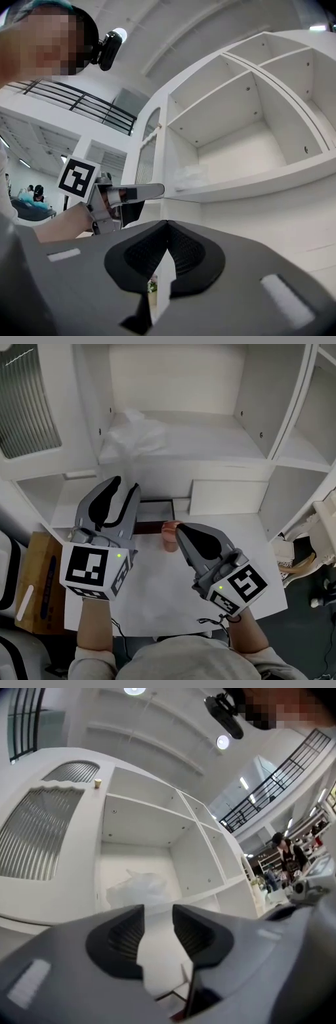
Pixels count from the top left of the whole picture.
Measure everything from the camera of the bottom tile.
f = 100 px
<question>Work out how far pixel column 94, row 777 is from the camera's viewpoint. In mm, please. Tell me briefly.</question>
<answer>The estimated depth of pixel column 94, row 777 from the camera is 223mm.</answer>
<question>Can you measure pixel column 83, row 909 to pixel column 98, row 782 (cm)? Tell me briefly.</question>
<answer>A string stretched from pixel column 83, row 909 to pixel column 98, row 782 would measure 30.8cm.</answer>
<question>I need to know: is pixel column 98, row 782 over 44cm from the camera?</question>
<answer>No.</answer>
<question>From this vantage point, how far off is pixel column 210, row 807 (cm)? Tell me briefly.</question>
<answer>Along the camera's viewing axis, pixel column 210, row 807 is 520.6cm out.</answer>
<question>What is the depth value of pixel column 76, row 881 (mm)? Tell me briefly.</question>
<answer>Seen from the camera, pixel column 76, row 881 lies at a depth of 105mm.</answer>
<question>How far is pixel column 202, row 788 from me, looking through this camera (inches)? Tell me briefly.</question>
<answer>The depth of pixel column 202, row 788 is 175.9in.</answer>
